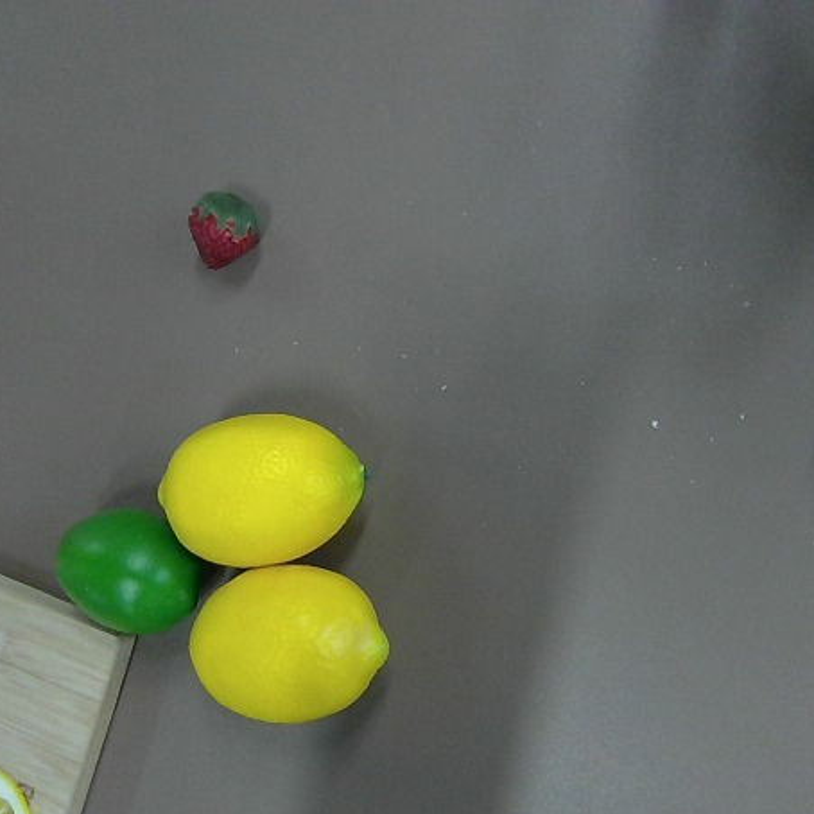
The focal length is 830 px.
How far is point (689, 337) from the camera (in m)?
0.370
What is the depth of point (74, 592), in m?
0.370
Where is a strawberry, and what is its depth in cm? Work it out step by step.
Position in the image: (221, 219)
Opposite edges: (210, 192), (236, 257)
Span in pixels = sqrt((236 - 210)^2 + (257 - 192)^2) = 70 px
Real span: about 3.2 cm
Distance = focal length * real span / span in pixels = 830 * 3.2 / 70 = 37.9 cm
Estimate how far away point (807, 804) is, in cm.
34.9
